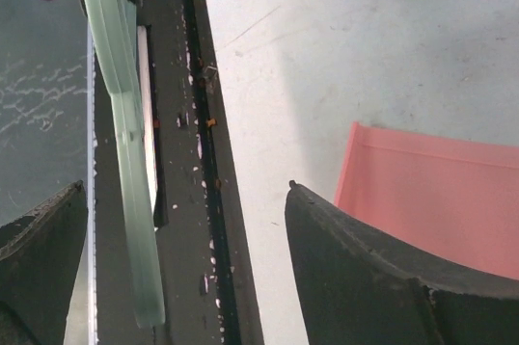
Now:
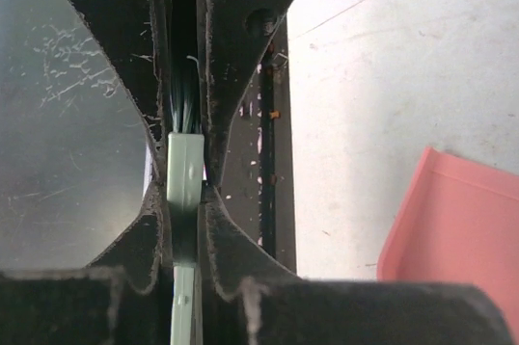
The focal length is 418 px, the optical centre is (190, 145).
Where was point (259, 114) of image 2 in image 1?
[195, 122]
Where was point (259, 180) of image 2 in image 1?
[203, 184]
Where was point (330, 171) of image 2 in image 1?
[270, 163]
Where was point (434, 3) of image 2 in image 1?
[338, 1]
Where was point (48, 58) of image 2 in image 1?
out of view
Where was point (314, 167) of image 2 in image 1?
[254, 162]
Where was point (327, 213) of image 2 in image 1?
[273, 204]
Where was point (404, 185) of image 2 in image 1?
[340, 163]
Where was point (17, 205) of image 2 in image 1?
out of view
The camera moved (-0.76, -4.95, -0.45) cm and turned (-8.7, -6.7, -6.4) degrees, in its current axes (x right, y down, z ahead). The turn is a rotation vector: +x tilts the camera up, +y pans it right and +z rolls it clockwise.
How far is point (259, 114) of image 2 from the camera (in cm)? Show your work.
Same point in image 1: (195, 122)
Lens distortion: small
With the camera's turn undone = (195, 122) rotated by (8.7, 6.7, 6.4) degrees = (251, 60)
Disparity in y = 60 − 114 = -54 px
Pixels from centre = 60 − 145 = -85 px
Depth = (focal length × move down − pixels from centre × move ahead) / disparity = (418 × (-4.95) − (-85) × (-0.45)) / (-54) = (-2069.1 − 38.25) / (-54) = -2107.35 / (-54) = 39.0 cm
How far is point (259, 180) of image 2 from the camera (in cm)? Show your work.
Same point in image 1: (203, 184)
Lens distortion: small
With the camera's turn undone = (203, 184) rotated by (8.7, 6.7, 6.4) degrees = (251, 124)
Disparity in y = 124 − 180 = -56 px
Pixels from centre = 124 − 145 = -21 px
Depth = (focal length × move down − pixels from centre × move ahead) / disparity = (418 × (-4.95) − (-21) × (-0.45)) / (-56) = (-2069.1 − 9.45) / (-56) = -2078.55 / (-56) = 37.1 cm
